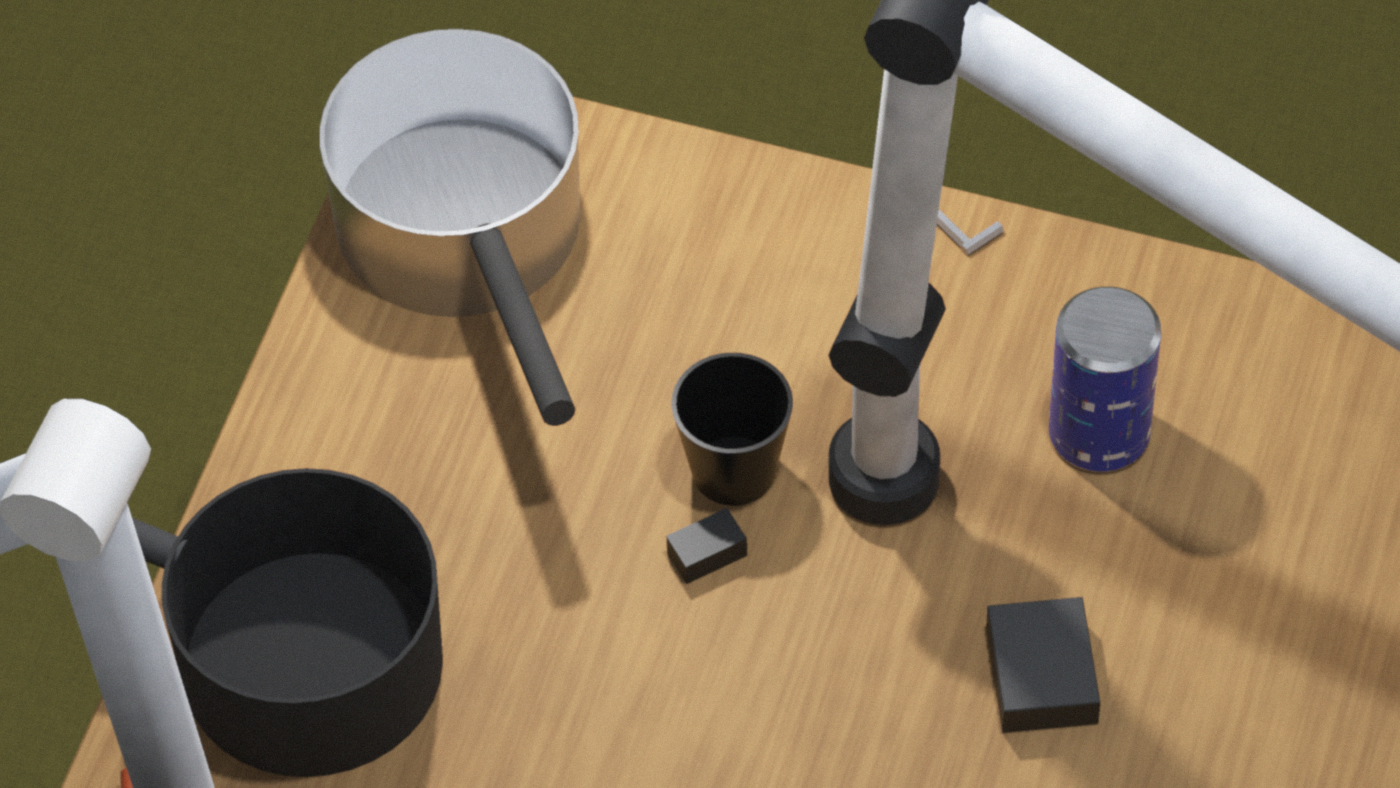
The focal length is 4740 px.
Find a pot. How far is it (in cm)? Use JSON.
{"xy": [302, 620], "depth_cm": 300.5}
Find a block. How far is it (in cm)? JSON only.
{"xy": [706, 545], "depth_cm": 301.1}
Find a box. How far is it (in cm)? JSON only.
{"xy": [1042, 664], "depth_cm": 294.9}
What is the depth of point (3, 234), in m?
3.969
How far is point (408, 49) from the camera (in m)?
3.159
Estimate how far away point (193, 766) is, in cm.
262.2
